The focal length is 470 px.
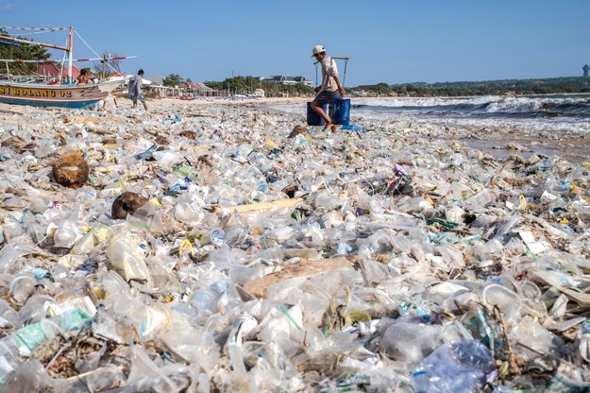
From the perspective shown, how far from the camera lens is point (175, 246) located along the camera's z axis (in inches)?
122

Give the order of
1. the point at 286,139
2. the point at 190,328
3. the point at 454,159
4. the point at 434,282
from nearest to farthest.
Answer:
the point at 190,328
the point at 434,282
the point at 454,159
the point at 286,139

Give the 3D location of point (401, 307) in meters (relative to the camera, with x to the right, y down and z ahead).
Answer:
(0.46, 0.48, 2.04)

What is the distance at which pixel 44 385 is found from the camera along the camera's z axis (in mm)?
1503

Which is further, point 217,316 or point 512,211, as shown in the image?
point 512,211

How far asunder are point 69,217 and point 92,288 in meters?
1.46

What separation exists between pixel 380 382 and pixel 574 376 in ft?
2.11

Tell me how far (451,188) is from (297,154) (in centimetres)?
266

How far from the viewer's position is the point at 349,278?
2.33 metres

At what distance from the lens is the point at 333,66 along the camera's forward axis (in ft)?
26.2

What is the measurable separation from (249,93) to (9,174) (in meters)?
69.6

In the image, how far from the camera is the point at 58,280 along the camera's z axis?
8.30 ft

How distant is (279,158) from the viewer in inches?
245

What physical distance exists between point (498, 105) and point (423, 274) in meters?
24.0

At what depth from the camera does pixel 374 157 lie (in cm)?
666

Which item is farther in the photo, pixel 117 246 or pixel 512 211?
pixel 512 211

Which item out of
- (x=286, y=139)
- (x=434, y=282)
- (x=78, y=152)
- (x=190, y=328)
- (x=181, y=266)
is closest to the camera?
(x=190, y=328)

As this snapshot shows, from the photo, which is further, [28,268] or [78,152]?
[78,152]

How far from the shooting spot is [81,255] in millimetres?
2861

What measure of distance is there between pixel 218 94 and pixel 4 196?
65877 millimetres

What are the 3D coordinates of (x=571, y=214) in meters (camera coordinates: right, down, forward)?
(2.17, 0.14, 3.68)

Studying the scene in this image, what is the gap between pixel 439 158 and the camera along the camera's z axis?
22.7 ft

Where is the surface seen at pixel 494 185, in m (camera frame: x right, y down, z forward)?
(2.06, -0.11, 4.85)
